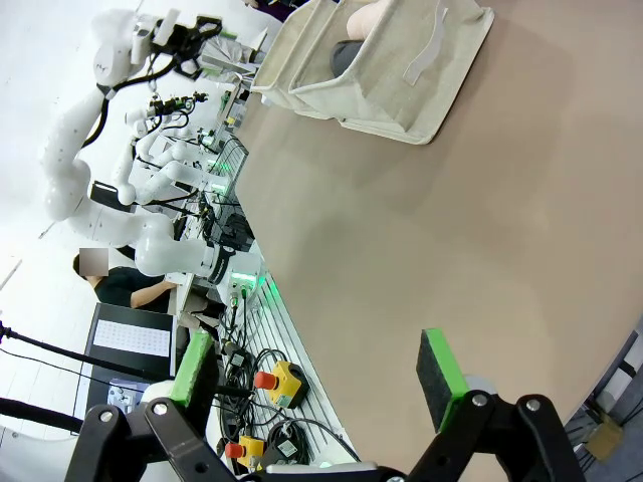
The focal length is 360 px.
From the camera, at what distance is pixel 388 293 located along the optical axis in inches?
15.81

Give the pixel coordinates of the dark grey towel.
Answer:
[346,50]

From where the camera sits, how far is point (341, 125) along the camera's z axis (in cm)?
64.8

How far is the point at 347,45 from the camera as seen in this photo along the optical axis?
53.2 centimetres

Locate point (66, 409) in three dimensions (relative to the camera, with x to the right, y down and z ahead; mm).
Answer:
(-2257, 1424, 2430)

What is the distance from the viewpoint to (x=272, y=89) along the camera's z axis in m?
0.665

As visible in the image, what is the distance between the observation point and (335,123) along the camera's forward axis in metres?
0.675

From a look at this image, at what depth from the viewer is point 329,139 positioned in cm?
67.5

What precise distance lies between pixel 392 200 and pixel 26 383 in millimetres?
3589

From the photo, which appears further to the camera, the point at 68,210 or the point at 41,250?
the point at 41,250

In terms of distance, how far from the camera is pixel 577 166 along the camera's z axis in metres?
0.241

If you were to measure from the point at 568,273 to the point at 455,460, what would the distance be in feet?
0.723

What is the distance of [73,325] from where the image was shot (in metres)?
3.105

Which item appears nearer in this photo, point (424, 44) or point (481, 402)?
point (481, 402)

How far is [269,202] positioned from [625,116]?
747 millimetres

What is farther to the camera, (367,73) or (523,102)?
(367,73)

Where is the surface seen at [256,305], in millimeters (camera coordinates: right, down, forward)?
(-200, 176, 1091)

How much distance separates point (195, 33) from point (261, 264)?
72.4 cm
